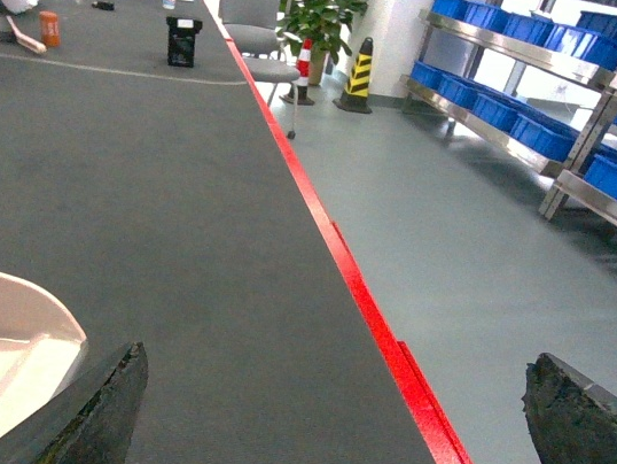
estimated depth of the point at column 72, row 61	1.201 meters
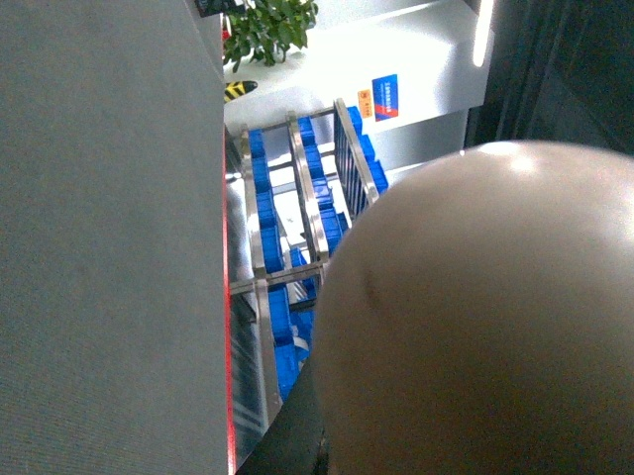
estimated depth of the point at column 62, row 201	0.359 meters
